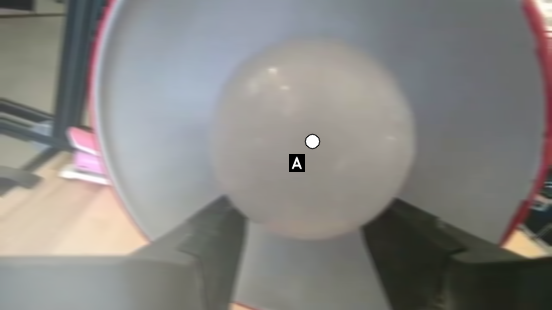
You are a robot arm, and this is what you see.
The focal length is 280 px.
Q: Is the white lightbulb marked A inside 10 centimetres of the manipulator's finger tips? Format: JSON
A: {"estimate": true}
